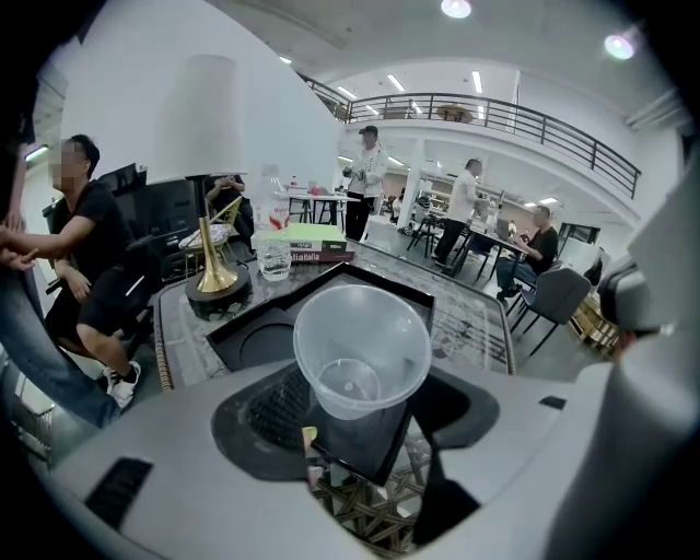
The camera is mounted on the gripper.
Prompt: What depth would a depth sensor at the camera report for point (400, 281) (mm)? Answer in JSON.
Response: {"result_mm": 418}

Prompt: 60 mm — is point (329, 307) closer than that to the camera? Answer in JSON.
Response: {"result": false}

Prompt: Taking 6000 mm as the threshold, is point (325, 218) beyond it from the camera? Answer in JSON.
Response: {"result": false}

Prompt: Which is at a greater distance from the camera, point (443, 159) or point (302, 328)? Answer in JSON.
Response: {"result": "point (443, 159)"}

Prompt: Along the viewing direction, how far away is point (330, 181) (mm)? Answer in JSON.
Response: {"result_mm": 2939}

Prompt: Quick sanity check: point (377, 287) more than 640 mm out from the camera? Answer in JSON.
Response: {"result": false}

